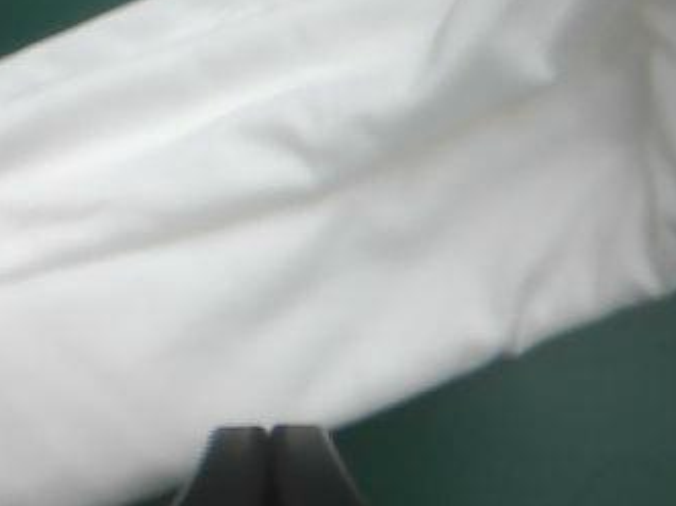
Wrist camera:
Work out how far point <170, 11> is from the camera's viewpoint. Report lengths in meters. Approximately 0.307 m.
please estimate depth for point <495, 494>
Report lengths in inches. Approximately 11.8 in.
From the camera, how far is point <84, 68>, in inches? Approximately 12.0 in.
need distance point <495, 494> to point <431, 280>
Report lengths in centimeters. Approximately 6.6 cm.
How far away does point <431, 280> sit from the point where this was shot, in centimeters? Approximately 29.2 cm.
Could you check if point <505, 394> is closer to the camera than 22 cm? No.
